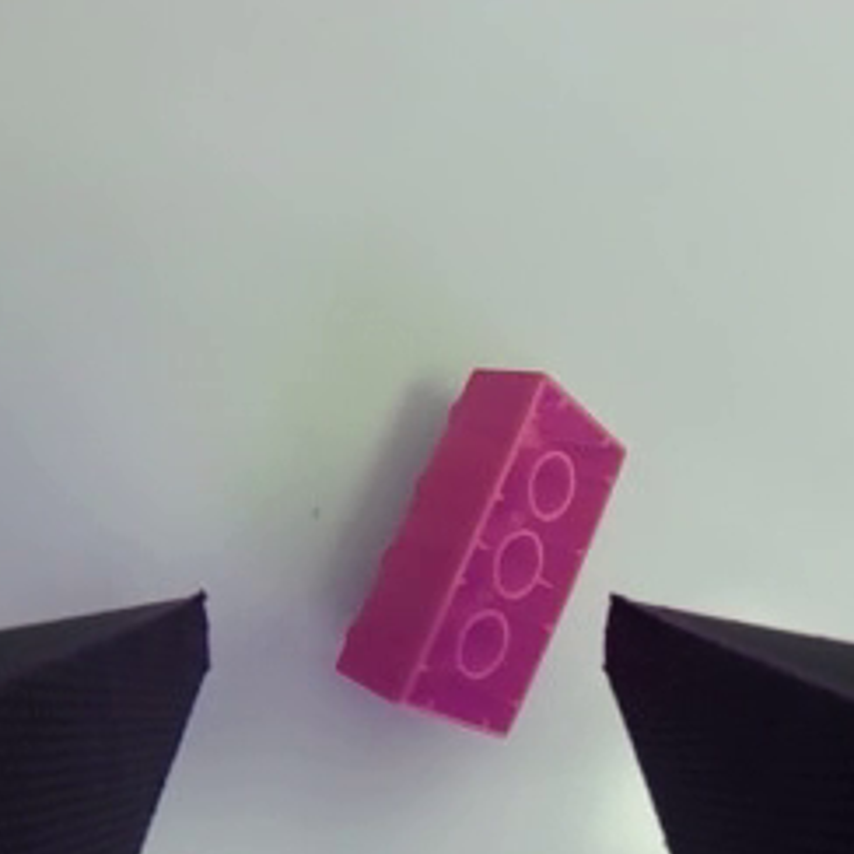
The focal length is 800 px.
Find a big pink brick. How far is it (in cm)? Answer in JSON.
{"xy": [460, 614], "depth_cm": 14.1}
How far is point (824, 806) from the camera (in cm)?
5.8
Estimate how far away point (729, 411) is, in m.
0.18
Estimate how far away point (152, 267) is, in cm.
18.1
